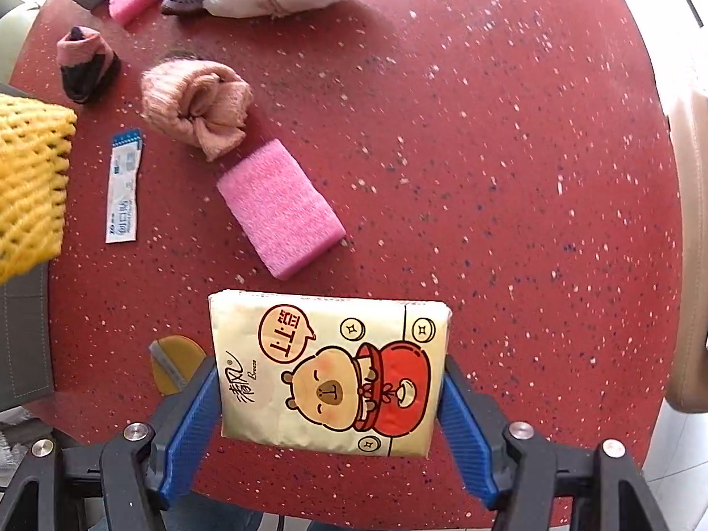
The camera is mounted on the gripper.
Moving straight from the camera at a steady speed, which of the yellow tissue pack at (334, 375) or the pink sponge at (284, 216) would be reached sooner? the yellow tissue pack
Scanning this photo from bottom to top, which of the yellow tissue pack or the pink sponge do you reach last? the pink sponge
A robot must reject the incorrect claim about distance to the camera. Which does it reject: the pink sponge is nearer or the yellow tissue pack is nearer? the pink sponge is nearer
